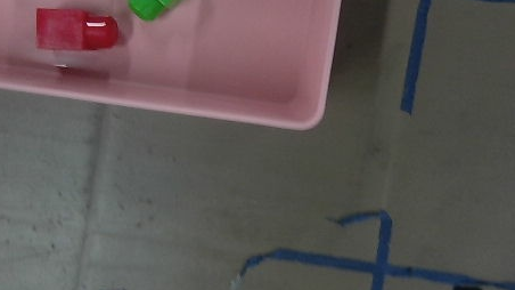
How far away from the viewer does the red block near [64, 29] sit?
That's 406 millimeters.
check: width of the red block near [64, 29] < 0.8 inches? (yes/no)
no
